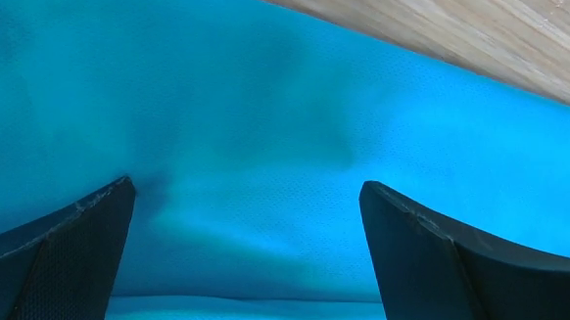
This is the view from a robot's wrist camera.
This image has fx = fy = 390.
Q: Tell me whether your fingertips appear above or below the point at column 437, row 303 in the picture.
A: In the picture, the fingertips are above the point at column 437, row 303.
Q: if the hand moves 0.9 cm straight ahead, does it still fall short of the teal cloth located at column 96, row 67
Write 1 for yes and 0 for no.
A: 1
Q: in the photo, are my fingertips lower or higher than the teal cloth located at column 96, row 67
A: In the photo, the fingertips appear lower than the teal cloth located at column 96, row 67.
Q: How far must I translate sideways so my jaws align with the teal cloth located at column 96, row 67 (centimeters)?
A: For the teal cloth located at column 96, row 67: 5.2 cm to the left.
